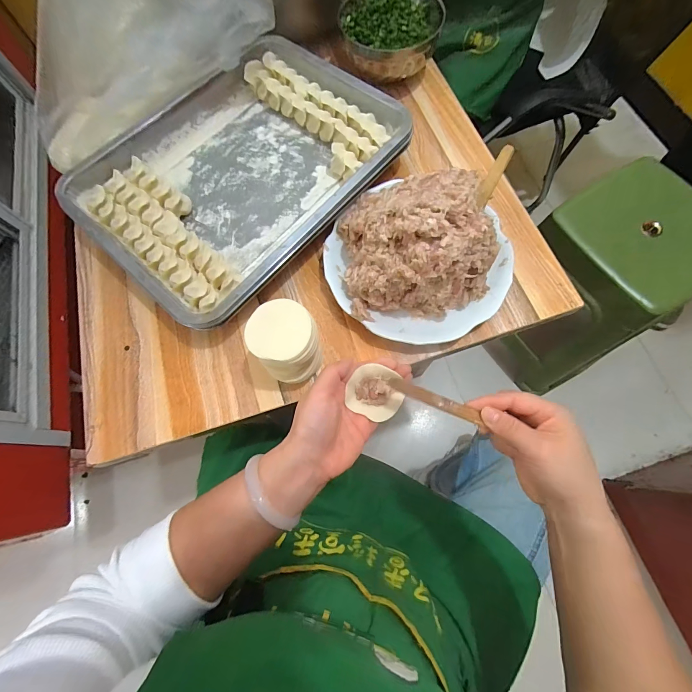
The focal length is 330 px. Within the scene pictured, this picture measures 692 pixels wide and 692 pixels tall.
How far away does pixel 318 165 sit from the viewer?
449mm

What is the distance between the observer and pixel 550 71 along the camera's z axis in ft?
2.699

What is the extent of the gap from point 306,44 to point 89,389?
0.603 meters

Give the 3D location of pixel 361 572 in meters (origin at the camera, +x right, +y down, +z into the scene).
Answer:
(0.019, 0.277, 0.403)

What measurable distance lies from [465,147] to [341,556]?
587 millimetres

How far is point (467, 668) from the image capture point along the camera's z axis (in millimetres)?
379

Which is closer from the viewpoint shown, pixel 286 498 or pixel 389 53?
pixel 286 498

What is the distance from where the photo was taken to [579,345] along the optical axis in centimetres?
80.1

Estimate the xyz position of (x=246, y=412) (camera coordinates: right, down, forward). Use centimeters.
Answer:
(-11.3, 7.6, 37.4)

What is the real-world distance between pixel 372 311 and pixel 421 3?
47.3cm

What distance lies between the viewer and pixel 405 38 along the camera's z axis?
19.20 inches

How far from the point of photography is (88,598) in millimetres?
247

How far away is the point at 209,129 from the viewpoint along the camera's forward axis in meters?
0.482

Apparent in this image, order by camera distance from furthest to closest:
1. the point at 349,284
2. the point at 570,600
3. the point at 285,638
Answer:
the point at 349,284
the point at 570,600
the point at 285,638

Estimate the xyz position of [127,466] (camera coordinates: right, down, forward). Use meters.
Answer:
(-0.713, 0.394, 1.075)

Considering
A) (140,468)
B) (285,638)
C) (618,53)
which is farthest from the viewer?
(140,468)

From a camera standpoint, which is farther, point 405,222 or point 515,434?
point 405,222

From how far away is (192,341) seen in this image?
405 millimetres

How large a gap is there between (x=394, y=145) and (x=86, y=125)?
408 millimetres

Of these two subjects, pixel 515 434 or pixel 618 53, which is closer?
pixel 515 434

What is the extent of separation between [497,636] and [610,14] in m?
1.265

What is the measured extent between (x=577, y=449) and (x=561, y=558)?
0.091m

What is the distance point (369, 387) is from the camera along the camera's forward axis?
32.7 centimetres
